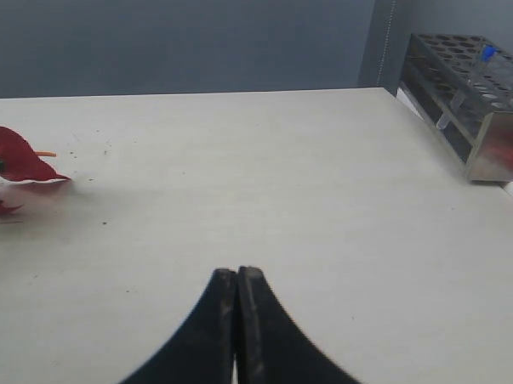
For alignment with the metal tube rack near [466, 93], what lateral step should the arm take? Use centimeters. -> 25.2 to the right
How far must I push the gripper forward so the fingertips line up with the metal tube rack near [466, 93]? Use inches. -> 14.3
